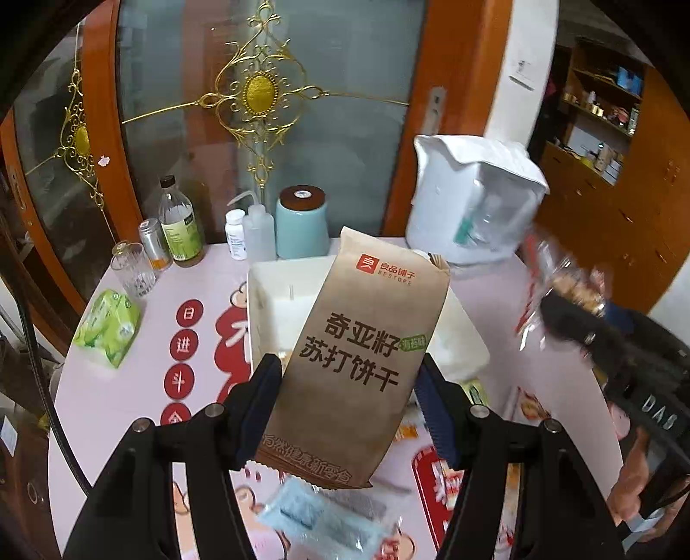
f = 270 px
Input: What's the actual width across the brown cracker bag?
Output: 55 millimetres
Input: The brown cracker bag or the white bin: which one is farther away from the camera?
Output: the white bin
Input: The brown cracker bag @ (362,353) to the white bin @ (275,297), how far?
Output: 373 millimetres
